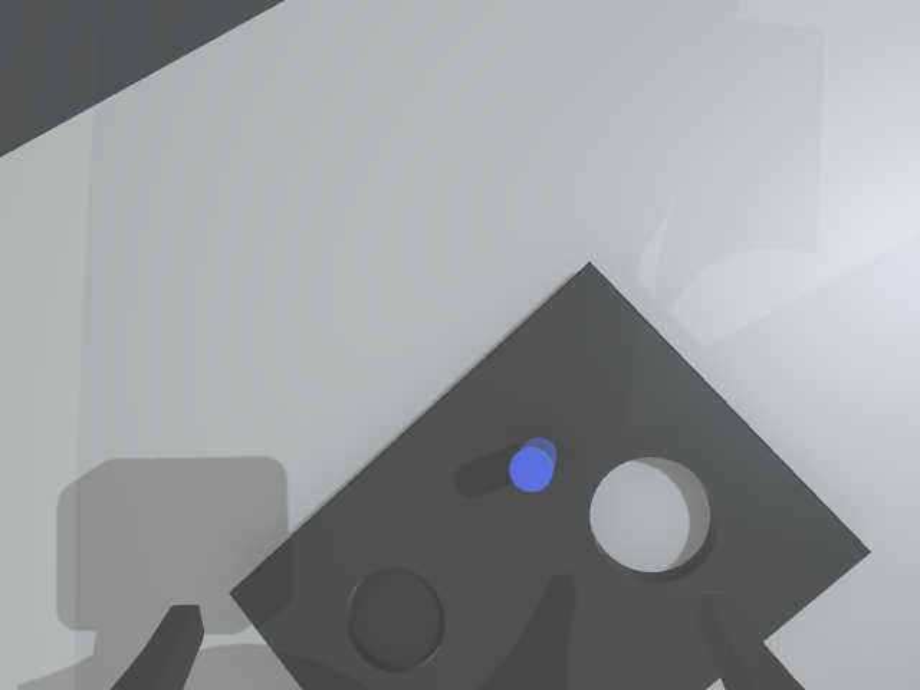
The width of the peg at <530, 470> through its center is 0.8 cm.
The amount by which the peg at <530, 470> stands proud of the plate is 2.7 cm.
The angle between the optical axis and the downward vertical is 10 degrees.
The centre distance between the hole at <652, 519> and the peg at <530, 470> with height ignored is 2.7 cm.
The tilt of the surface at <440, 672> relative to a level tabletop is 0 degrees.
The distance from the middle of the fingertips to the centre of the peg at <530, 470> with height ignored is 2.2 cm.
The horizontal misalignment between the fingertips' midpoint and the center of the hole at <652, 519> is 3.5 cm.
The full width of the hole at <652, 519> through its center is 2.6 cm.
